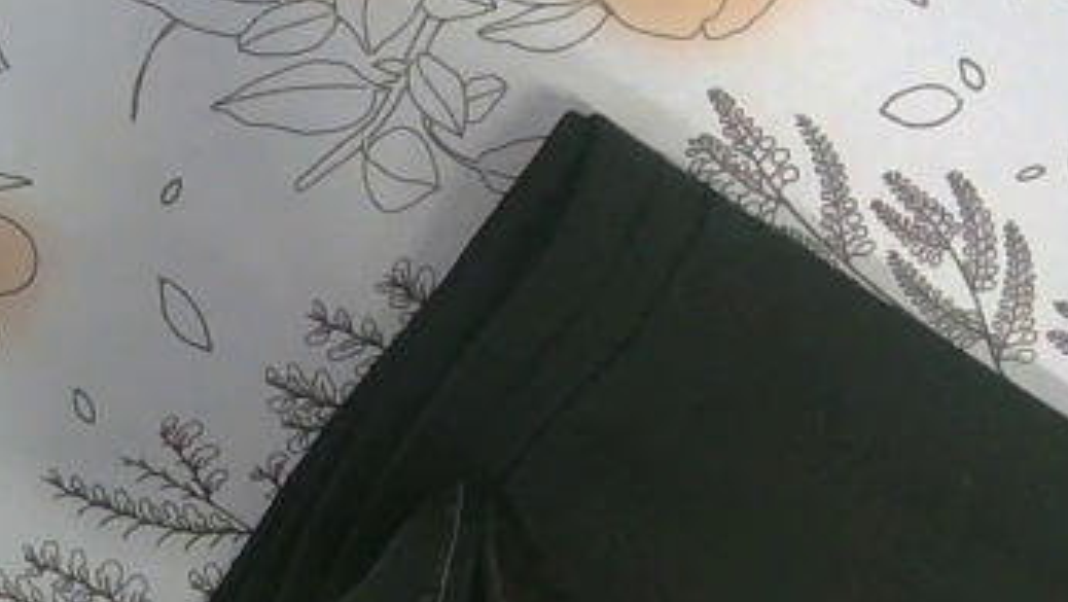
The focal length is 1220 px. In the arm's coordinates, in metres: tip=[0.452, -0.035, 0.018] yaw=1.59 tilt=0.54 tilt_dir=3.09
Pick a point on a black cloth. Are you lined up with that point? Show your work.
Black cloth: at (831, 529)
Where the gripper would land: (470, 506)
Error right in the image: about 0.045 m
Error up in the image: about -0.001 m
Image right, in the arm's axes = (cos(yaw), sin(yaw)) = (cos(1.59), sin(1.59)) = (-0.019, 1.000)
Image up, in the arm's axes = (-sin(yaw), cos(yaw)) = (-1.000, -0.019)
Move = error right * image right + error up * image up = 0.045 * (-0.019, 1.000) + (-0.001) * (-1.000, -0.019) = (0.000, 0.045) m
Goal = tip + move = (0.452, -0.035) + (0.000, 0.045) = (0.452, 0.010) m
Length of the move = sqrt(0.000^2 + 0.045^2) = 0.045 m
Lined up (within 0.02 m)? 0.045 >= 0.02, so no
